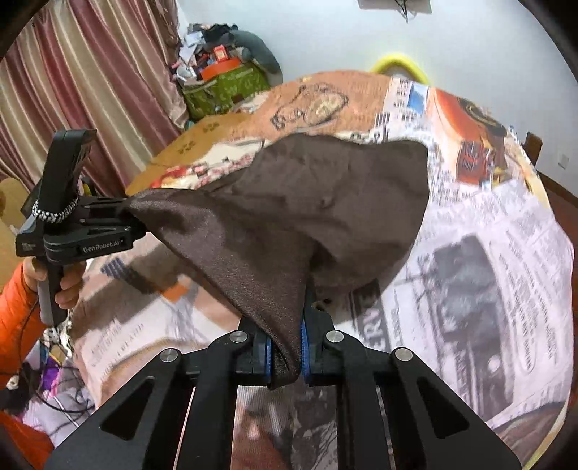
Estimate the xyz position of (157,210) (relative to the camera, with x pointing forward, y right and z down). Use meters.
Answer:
(0.133, -0.084, -0.020)

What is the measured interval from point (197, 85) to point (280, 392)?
1.79 meters

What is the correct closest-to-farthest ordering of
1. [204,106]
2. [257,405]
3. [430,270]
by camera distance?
[257,405] < [430,270] < [204,106]

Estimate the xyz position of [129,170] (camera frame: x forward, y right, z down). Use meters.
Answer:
(1.316, -1.132, -0.520)

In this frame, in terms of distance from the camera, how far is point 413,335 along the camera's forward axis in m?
0.15

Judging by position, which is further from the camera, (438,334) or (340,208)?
(340,208)

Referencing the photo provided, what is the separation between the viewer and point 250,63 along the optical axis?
1.25m

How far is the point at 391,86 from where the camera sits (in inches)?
18.45

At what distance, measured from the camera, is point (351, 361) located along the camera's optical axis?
6.3 centimetres

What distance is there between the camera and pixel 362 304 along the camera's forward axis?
0.571ft

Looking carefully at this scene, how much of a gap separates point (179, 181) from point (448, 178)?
18.15 inches

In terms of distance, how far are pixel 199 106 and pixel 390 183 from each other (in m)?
1.78

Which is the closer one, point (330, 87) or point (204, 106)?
point (330, 87)

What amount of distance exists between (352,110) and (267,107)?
1.005 feet

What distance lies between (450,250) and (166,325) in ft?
0.86

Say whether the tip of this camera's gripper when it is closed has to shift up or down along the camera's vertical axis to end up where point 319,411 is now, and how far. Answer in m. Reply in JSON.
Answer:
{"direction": "down", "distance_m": 0.074}

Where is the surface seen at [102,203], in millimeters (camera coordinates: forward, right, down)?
(177, -190, -39)

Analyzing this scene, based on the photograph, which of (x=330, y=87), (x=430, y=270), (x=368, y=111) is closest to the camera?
(x=430, y=270)

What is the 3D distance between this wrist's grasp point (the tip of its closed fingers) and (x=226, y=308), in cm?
6.8

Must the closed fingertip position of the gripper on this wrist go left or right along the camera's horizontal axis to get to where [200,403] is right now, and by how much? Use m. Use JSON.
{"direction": "left", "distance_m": 0.024}

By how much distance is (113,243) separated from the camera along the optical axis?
0.13 metres

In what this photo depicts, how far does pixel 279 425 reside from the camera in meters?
0.11

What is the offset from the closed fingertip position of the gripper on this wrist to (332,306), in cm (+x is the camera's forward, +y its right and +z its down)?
(4.9, 4.0, 1.9)

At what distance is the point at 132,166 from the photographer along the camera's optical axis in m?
1.32

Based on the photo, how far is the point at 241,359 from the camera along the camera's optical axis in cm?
7.0

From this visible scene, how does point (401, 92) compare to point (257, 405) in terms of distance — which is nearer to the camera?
point (257, 405)

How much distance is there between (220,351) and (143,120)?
72.65 inches
